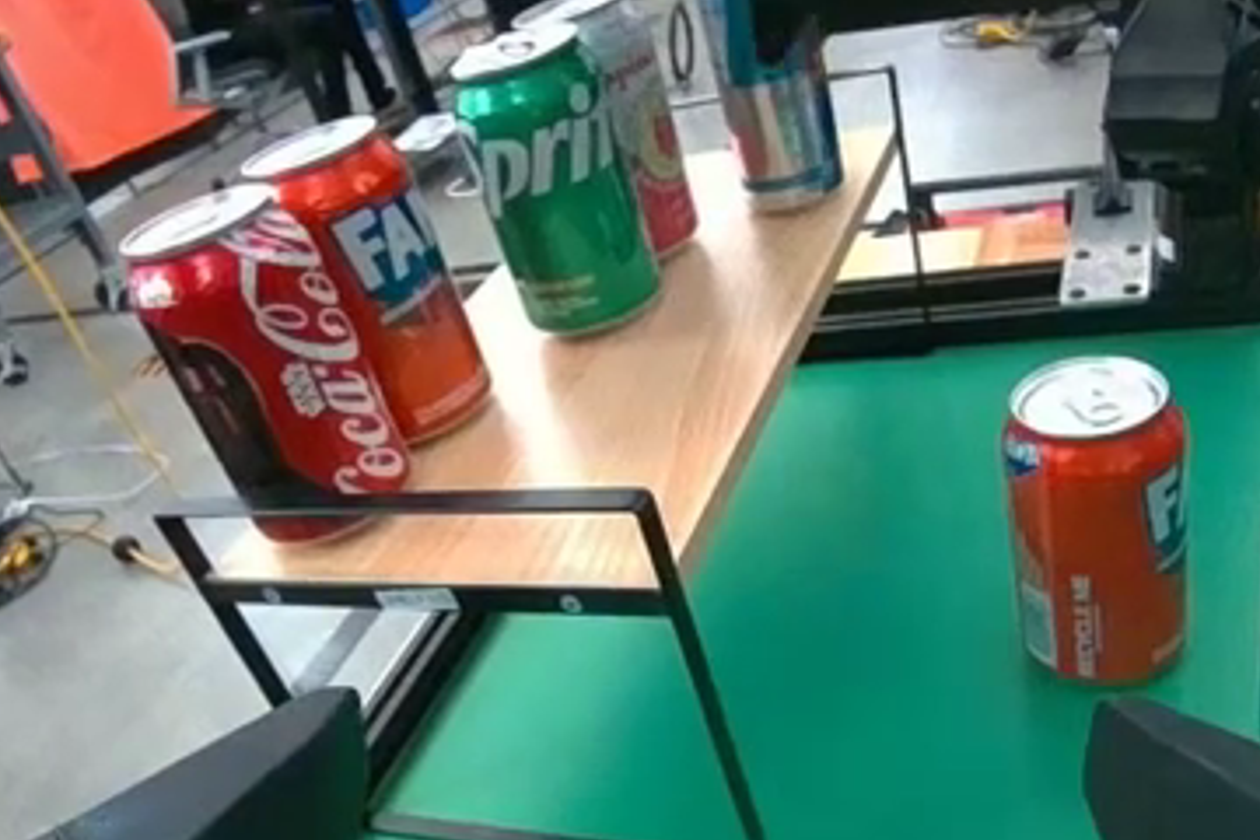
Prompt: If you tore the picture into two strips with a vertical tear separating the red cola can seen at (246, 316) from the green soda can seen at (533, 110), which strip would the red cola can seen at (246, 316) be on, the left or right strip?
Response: left

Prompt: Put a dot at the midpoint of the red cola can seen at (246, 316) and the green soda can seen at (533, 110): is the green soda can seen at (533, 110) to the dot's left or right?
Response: right

